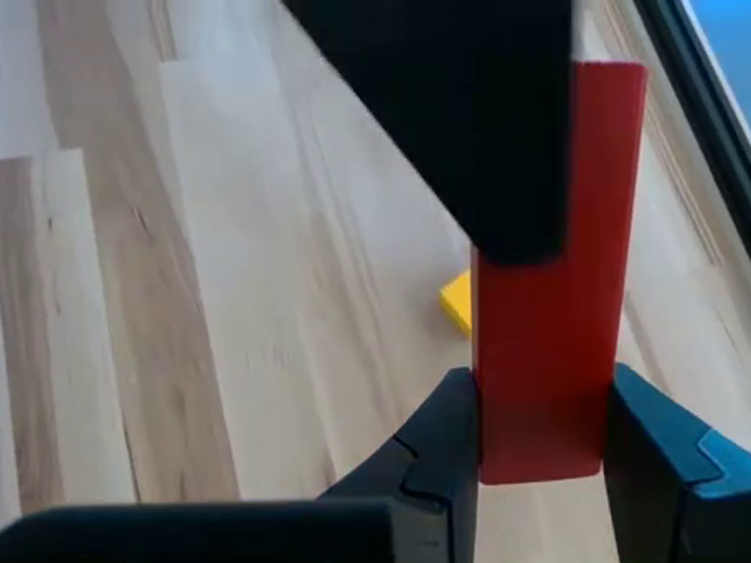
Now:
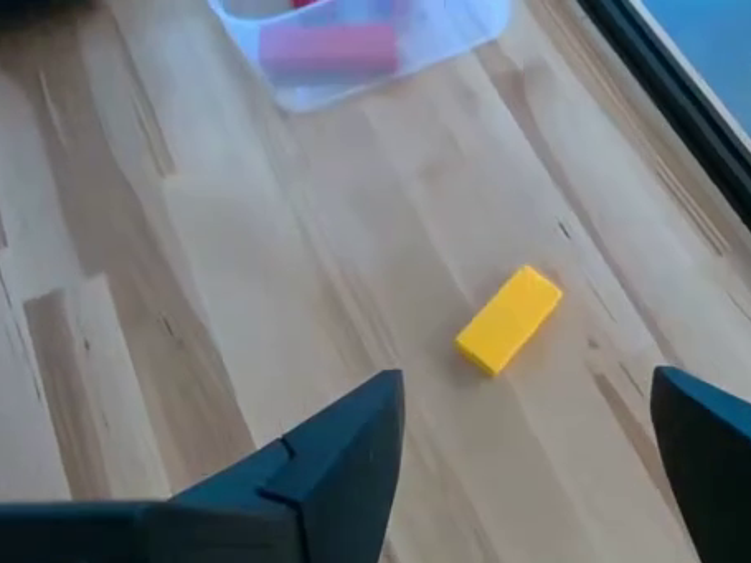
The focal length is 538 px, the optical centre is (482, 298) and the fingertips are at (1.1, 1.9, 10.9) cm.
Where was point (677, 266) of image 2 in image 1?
[670, 267]
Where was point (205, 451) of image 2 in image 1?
[161, 359]
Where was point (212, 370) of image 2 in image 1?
[181, 272]
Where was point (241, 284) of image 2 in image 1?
[228, 191]
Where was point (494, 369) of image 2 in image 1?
[470, 326]
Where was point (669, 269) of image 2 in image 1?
[661, 269]
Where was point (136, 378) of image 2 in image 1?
[98, 268]
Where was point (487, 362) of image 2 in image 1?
[465, 318]
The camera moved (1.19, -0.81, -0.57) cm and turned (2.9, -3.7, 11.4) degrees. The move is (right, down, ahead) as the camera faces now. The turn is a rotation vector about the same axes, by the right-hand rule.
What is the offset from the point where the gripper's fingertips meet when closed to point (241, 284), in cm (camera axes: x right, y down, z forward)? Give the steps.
Match in image 1: (228, 191)
Lens distortion: small
Without the rotation = (228, 191) rotated by (-2.9, 3.7, -11.4) degrees = (258, 268)
Disparity in x = 258 - 241 = 17 px
Pixels from centre = 258 - 482 = -224 px
Depth = (focal length * move right - pixels from centre * move ahead) / disparity = (538 * 1.19 - (-224) * (-0.57)) / 17 = (640.22 - 127.68) / 17 = 512.54 / 17 = 30.1 cm
Right of the camera = (x - centre x) * depth / focal length = (241 - 482) * 30.1 / 538 = -13.5 cm
Down from the camera = (y - centre y) * depth / focal length = (284 - 298) * 30.1 / 538 = -0.8 cm
From the fingertips = (right, down, depth) - fingertips = (-13.5, -0.8, 30.1) - (1.1, 1.9, 10.9) = (-14.6, -2.7, 19.2) cm
If I closed now, would that point be between the fingertips? no
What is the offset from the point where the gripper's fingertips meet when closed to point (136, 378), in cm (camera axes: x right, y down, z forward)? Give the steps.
Match in image 1: (98, 268)
Lens distortion: small
Without the rotation = (98, 268) rotated by (-2.9, 3.7, -11.4) degrees = (152, 366)
Disparity in x = 152 - 136 = 16 px
Pixels from centre = 152 - 482 = -330 px
Depth = (focal length * move right - pixels from centre * move ahead) / disparity = (538 * 1.19 - (-330) * (-0.57)) / 16 = (640.22 - 188.1) / 16 = 452.12 / 16 = 28.3 cm
Right of the camera: about -18.5 cm
Down from the camera: about 4.3 cm
From the fingertips = (right, down, depth) - fingertips = (-18.5, 4.3, 28.3) - (1.1, 1.9, 10.9) = (-19.6, 2.4, 17.4) cm
If I closed now, would that point be between the fingertips? no
